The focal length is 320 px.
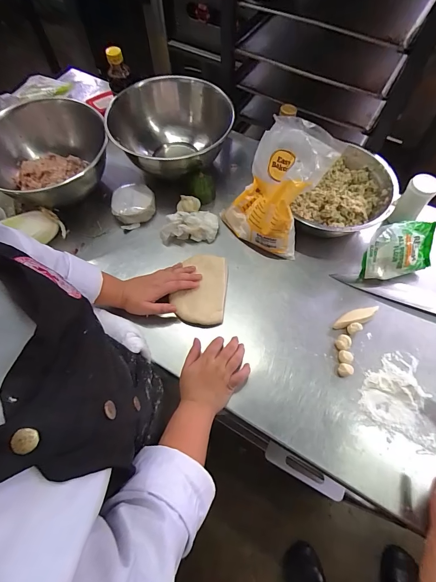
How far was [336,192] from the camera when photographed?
0.680 m

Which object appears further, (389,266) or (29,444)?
(389,266)

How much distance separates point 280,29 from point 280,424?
2.642ft

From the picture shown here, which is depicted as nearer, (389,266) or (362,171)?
(389,266)

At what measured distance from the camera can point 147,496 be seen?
13.37 inches

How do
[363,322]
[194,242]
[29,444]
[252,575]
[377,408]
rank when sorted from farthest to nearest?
[252,575]
[194,242]
[363,322]
[377,408]
[29,444]

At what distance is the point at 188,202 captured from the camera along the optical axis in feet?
2.276

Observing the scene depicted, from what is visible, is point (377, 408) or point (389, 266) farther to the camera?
point (389, 266)

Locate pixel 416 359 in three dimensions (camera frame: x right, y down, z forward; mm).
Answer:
(348, 119, 557)

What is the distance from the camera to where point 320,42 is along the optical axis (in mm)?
664

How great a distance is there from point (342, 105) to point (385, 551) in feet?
4.456

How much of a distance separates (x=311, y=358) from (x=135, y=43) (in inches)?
65.02

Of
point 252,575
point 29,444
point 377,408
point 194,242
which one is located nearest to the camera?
point 29,444

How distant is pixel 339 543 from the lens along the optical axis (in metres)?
1.053

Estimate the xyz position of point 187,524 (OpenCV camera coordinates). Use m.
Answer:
(-0.034, 0.258, 0.352)

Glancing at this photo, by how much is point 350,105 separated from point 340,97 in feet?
0.115

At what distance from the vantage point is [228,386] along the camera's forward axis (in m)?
0.521

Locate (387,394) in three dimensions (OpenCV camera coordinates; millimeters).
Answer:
(282, 172, 530)

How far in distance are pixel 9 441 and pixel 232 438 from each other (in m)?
1.137

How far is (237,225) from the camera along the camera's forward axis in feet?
2.204

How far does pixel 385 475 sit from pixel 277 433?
16.8 cm

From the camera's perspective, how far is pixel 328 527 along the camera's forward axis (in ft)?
3.520

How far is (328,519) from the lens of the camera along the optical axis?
108.8cm
